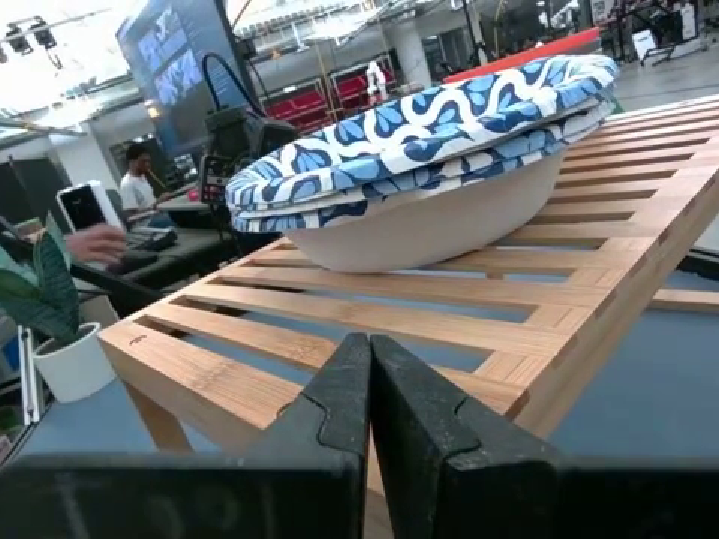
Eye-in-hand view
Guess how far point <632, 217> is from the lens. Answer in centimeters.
About 24.0 centimeters.
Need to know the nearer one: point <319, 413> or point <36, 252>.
It's point <319, 413>.
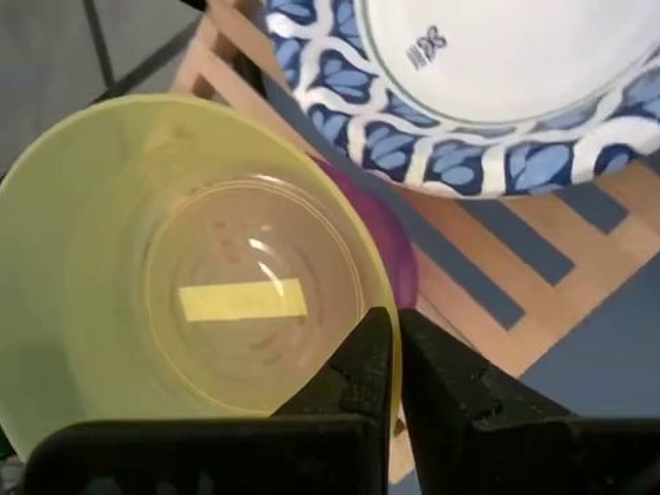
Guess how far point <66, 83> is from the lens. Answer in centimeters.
About 204.0 centimeters.
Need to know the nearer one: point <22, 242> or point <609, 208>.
It's point <22, 242>.
